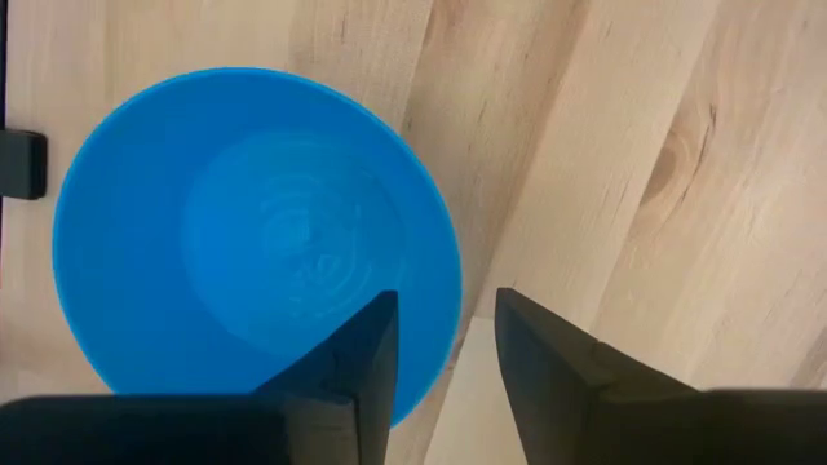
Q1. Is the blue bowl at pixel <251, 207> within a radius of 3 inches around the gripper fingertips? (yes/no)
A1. No.

